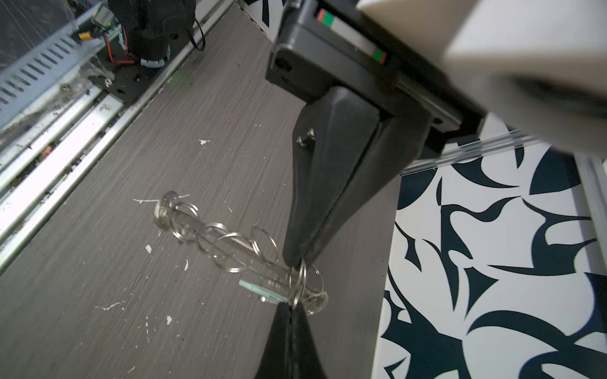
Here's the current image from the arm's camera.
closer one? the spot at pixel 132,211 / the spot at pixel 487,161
The spot at pixel 132,211.
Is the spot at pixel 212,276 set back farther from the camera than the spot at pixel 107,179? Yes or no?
Yes.
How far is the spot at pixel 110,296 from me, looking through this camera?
291 mm.
